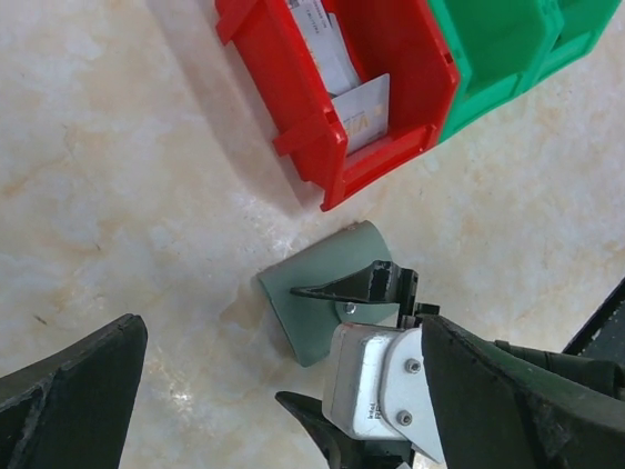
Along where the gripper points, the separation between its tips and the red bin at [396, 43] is twenty-eight centimetres.
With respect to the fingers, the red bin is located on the right.
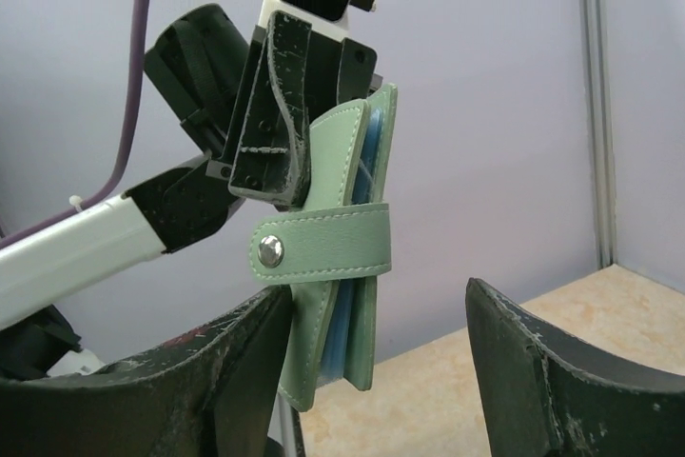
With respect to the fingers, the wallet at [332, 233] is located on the left.
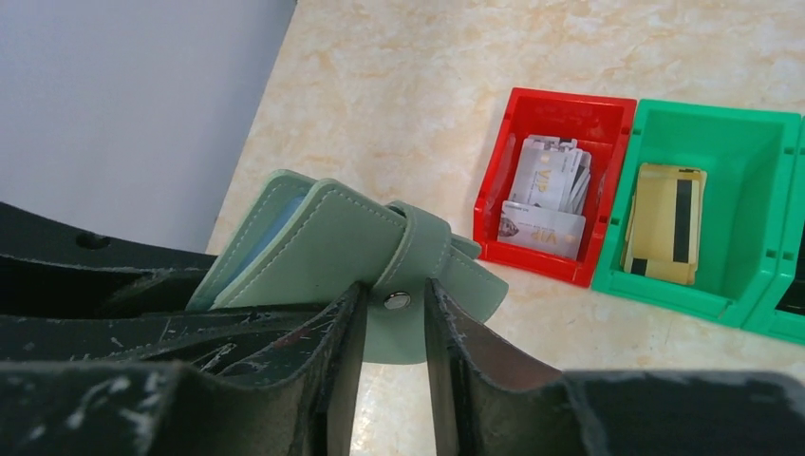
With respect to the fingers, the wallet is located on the left.
